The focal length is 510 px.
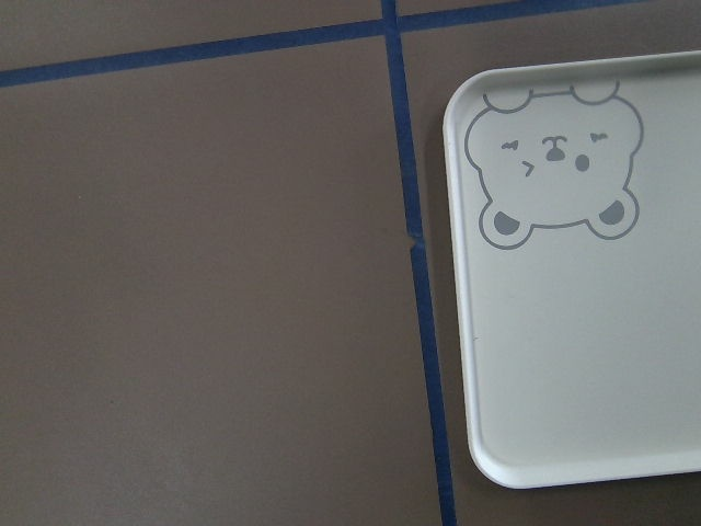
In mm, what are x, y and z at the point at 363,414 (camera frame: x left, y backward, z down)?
(-8, -340, 99)

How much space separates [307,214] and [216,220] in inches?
2.34

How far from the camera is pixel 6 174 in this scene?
331 millimetres

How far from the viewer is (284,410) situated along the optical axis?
1.118ft

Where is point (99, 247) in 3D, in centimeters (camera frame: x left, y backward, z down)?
(16.5, -33.4, -1.2)

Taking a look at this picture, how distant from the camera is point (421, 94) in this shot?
0.324 m

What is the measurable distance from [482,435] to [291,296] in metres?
0.155

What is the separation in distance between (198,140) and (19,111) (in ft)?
0.389

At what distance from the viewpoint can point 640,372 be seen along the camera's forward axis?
0.333m

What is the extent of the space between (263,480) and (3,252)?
230 millimetres

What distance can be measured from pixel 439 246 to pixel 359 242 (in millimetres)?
52

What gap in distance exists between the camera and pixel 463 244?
1.075 feet

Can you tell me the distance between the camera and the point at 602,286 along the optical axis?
32.9 cm

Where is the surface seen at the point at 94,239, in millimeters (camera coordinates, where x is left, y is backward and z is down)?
(168, -334, -17)

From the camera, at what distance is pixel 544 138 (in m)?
0.323

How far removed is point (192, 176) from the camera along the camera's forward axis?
330mm

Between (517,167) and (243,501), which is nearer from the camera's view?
(517,167)

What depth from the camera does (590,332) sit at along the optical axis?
331 mm

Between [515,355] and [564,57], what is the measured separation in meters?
0.192
